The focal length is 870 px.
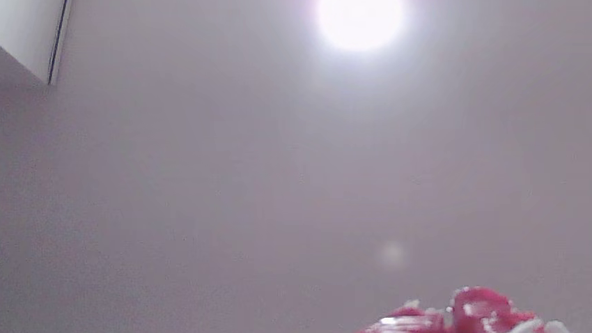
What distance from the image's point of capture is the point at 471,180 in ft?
2.890

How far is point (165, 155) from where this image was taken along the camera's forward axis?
913 millimetres

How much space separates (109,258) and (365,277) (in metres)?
0.272

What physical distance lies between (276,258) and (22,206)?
0.294 meters

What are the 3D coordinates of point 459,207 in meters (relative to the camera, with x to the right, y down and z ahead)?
(0.167, 0.042, 0.877)

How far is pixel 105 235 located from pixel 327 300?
0.247 meters

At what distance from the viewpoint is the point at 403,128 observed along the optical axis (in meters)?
0.898

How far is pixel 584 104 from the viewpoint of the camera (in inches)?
34.93

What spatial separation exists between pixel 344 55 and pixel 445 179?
0.171 metres

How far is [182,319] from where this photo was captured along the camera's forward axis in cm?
87.7

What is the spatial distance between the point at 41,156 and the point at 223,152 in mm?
211

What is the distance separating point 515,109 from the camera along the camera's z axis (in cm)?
89.3

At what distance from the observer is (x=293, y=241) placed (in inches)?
34.80

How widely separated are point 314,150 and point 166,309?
22.9 centimetres

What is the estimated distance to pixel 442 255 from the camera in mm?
869

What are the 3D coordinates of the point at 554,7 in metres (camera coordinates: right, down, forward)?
(0.285, -0.177, 0.912)

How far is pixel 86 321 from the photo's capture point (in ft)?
2.902

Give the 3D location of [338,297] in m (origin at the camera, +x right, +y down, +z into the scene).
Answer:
(0.042, 0.134, 0.869)
